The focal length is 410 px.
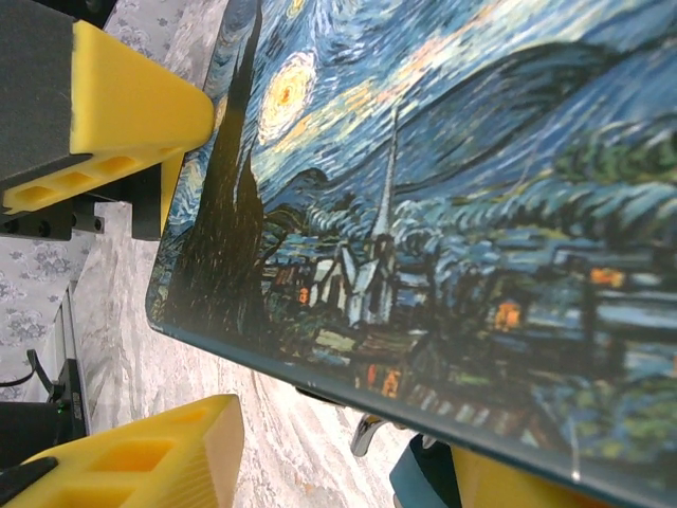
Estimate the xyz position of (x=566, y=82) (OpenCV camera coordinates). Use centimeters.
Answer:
(2.4, -1.9, 4.4)

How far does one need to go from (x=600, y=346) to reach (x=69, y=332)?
25.90 inches

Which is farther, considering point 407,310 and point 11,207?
point 11,207

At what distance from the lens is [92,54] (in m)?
0.10

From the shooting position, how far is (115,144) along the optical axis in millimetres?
108

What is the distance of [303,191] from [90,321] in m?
0.51

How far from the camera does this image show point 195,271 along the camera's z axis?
0.353 ft

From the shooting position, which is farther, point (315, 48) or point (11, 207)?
point (11, 207)

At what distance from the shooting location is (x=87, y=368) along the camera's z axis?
17.51 inches

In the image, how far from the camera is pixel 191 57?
46.8 centimetres

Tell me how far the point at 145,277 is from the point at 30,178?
0.956 feet

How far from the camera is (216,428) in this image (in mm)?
77

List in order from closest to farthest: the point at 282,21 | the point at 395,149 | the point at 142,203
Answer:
1. the point at 395,149
2. the point at 282,21
3. the point at 142,203

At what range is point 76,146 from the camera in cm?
10.3

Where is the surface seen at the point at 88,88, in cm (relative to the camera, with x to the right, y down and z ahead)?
(-6.3, -4.2, 10.3)

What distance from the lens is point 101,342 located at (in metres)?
0.43

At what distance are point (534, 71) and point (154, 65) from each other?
0.10 metres
